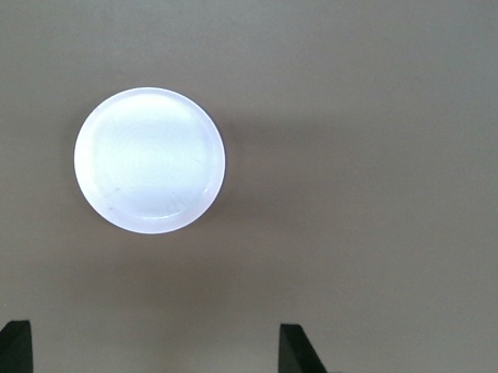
the white plate seen at [149, 146] up/down offset (gripper frame) (mm; use signs: + is up): 59
lateral move to align with the white plate seen at [149, 146] (mm; positive means right): -33
